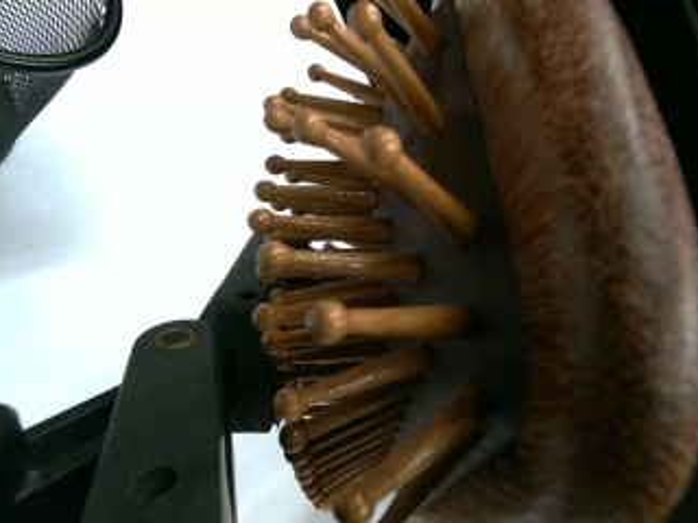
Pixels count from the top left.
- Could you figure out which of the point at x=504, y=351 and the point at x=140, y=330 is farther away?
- the point at x=140, y=330
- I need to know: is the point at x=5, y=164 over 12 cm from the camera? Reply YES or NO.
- YES
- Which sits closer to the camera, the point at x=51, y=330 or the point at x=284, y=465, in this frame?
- the point at x=51, y=330
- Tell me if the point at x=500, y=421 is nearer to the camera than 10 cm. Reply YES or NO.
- YES
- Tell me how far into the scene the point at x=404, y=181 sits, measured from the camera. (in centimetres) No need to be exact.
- 7 cm
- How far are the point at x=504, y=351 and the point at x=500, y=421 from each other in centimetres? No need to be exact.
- 1 cm
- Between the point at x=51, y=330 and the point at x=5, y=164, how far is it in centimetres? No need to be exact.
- 8 cm
